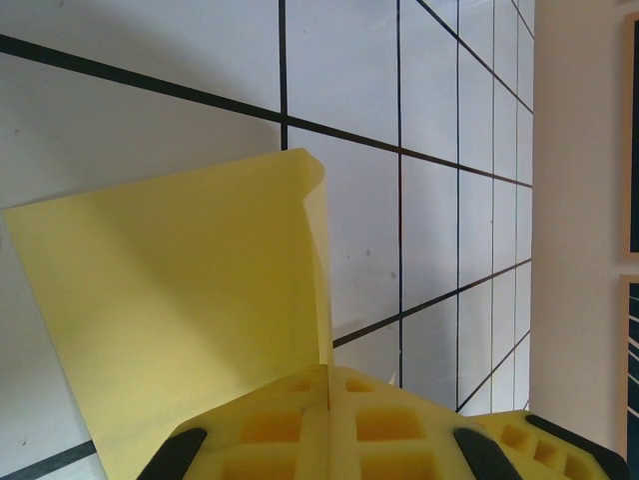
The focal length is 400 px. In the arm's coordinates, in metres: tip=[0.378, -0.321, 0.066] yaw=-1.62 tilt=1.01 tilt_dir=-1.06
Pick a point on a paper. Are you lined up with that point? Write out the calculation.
Paper: at (181, 289)
Where the gripper would land if lowered straight down: (191, 350)
Offset right in the image ≈ -0.004 m
Offset up in the image ≈ 0.020 m
Image right, in the arm's axes = (cos(yaw), sin(yaw)) = (cos(-1.62), sin(-1.62)) = (-0.049, -0.999)
Image up, in the arm's axes = (-sin(yaw), cos(yaw)) = (0.999, -0.049)
Move = offset right × image right + offset up × image up = -0.004 × (-0.049, -0.999) + 0.020 × (0.999, -0.049) = (0.020, 0.003) m
Target = tip + move = (0.378, -0.321) + (0.020, 0.003) = (0.398, -0.318) m
Length of the move = √(0.020² + 0.003²) = 0.02022 m
Lined up (within 0.02 m)? 0.02022 ≥ 0.02, so no
